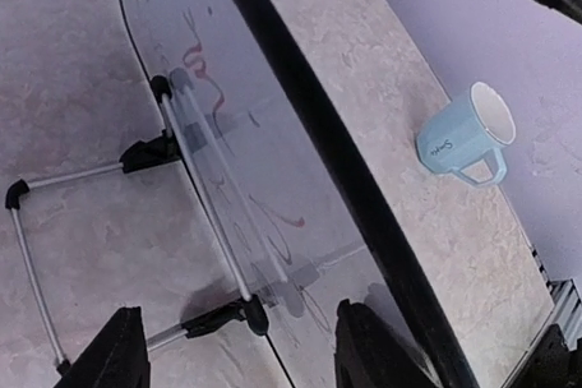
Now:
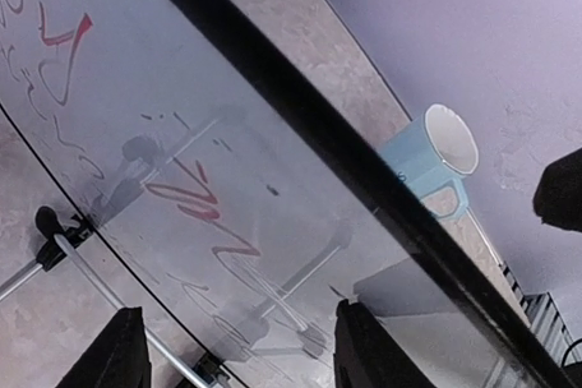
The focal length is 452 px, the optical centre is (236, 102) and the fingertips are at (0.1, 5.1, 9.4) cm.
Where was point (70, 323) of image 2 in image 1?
[156, 242]
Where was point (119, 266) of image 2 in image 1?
[196, 199]
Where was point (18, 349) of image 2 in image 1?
[105, 260]
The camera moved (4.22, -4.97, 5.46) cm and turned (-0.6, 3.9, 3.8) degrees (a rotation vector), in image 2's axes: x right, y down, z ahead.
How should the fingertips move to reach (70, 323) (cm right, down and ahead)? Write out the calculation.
Same point in image 1: (156, 242)
Lens distortion: too large to triangulate
Estimated depth ≈ 29.1 cm
Right of the camera ≈ -12.2 cm
Down from the camera ≈ 16.3 cm
From the fingertips = (right, down, depth) − fingertips = (-12.2, 16.3, 29.1) − (0.1, 5.1, 9.4) = (-12.3, 11.2, 19.7) cm
Between the fingers? no
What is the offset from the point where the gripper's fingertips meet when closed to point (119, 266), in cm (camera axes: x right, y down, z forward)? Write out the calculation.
Same point in image 1: (196, 199)
Lens distortion: too large to triangulate
Estimated depth ≈ 33.2 cm
Right of the camera ≈ -9.2 cm
Down from the camera ≈ 12.8 cm
From the fingertips = (right, down, depth) − fingertips = (-9.2, 12.8, 33.2) − (0.1, 5.1, 9.4) = (-9.3, 7.7, 23.8) cm
Between the fingers? no
